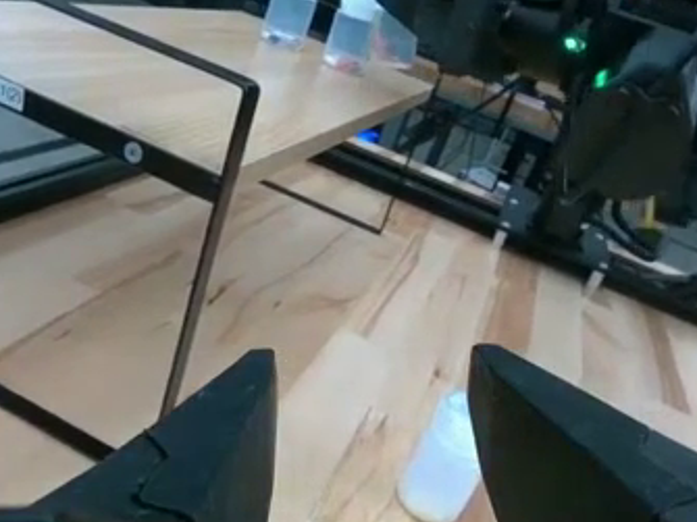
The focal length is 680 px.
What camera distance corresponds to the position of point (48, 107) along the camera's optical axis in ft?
0.81

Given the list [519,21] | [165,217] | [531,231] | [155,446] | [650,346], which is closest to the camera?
[155,446]

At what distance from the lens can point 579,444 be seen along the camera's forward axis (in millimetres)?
73

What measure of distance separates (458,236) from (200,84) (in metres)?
0.44

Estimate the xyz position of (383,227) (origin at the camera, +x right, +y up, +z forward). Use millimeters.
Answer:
(34, 33, 672)

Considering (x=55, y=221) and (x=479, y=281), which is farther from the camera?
(x=479, y=281)

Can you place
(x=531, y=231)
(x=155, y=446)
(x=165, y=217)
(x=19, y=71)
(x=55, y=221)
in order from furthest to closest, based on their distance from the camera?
1. (x=531, y=231)
2. (x=165, y=217)
3. (x=55, y=221)
4. (x=19, y=71)
5. (x=155, y=446)

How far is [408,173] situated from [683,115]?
0.47 metres

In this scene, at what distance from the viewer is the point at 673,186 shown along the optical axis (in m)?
0.36

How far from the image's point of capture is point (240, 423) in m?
0.08

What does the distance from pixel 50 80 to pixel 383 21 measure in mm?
291

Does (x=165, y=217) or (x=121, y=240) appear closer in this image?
(x=121, y=240)

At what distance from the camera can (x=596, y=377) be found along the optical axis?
1.754 ft

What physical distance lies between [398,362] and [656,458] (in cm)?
38.8

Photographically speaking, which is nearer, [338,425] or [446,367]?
[338,425]

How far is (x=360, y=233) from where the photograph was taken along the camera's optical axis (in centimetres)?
63.4

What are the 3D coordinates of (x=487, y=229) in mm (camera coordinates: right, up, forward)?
(152, 34, 752)

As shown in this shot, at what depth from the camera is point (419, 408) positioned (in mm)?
414

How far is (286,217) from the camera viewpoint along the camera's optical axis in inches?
24.03

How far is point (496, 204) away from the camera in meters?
0.80

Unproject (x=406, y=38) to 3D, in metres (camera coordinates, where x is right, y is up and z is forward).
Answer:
(0.041, 0.160, 0.487)

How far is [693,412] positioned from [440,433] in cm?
31.6

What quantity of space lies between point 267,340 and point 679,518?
0.38 metres
